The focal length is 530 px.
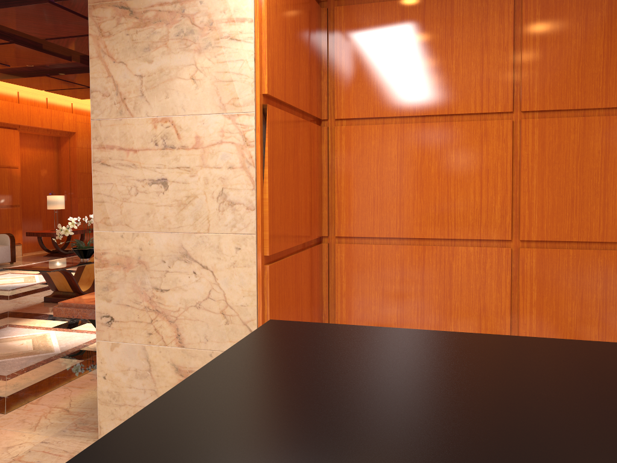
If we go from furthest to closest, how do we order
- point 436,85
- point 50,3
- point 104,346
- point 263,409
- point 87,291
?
point 87,291, point 50,3, point 436,85, point 104,346, point 263,409

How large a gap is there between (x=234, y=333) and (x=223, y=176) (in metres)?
0.79

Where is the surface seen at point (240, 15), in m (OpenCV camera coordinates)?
(-0.33, -0.95, 2.60)

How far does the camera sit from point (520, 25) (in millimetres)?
3301

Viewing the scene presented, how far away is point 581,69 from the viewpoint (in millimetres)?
3201

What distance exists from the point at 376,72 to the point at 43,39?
5.72 meters

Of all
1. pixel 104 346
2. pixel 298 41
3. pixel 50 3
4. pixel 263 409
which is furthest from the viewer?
pixel 50 3

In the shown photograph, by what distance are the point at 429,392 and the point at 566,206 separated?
290 centimetres

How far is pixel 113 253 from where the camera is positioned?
2.85 meters

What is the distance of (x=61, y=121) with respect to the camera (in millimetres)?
12078

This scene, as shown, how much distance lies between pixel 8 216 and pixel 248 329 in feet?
33.1

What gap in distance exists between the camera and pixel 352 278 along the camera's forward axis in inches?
143

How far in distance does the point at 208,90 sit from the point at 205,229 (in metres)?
0.70

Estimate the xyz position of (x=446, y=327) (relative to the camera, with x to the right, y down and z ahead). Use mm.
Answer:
(903, 763, 3485)

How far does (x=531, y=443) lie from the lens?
0.59m

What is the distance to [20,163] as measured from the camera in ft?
36.8

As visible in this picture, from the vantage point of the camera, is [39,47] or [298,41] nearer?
[298,41]

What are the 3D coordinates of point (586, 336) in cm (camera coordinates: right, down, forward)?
(170, 77, 326)

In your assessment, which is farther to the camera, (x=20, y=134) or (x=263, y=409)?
(x=20, y=134)

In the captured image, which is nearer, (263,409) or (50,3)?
(263,409)

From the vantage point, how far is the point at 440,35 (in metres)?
3.41

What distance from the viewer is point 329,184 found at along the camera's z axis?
145 inches

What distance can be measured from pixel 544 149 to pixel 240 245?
1971 mm
